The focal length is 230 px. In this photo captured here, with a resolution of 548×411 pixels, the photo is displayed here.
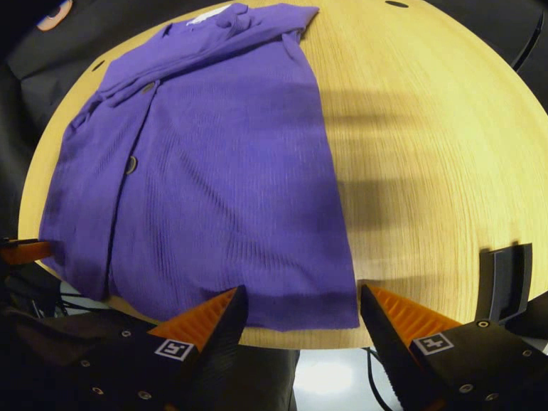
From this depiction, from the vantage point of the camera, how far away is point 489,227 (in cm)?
12.6

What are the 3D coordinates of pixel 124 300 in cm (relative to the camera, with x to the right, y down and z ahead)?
(-15.0, 10.7, 17.1)

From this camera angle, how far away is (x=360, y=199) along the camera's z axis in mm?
157

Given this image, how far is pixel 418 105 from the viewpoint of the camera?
164mm

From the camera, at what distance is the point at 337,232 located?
15.2 cm

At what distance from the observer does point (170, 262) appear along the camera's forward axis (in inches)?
6.51

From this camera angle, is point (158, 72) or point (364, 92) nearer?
point (364, 92)

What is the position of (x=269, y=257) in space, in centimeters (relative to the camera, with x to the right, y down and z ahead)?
(-0.3, 4.1, 15.3)

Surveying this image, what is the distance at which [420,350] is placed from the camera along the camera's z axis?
5.8 cm

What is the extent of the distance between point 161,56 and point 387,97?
12.14 inches

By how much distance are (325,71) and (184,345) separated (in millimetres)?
272

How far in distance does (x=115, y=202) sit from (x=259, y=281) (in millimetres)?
164

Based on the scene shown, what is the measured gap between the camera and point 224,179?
174 millimetres

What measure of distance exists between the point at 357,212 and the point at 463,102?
0.19 metres

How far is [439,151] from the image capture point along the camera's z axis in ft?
0.49

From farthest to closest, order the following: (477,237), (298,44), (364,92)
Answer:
(298,44), (364,92), (477,237)

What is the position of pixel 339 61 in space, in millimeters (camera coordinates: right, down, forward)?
(67, -179, 196)

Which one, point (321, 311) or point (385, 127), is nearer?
point (321, 311)

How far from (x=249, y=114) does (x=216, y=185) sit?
78 mm

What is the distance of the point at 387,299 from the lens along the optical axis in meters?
0.12

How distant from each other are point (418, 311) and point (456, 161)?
14.3cm

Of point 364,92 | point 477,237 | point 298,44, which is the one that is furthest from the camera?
point 298,44

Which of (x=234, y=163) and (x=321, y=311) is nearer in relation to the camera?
(x=321, y=311)
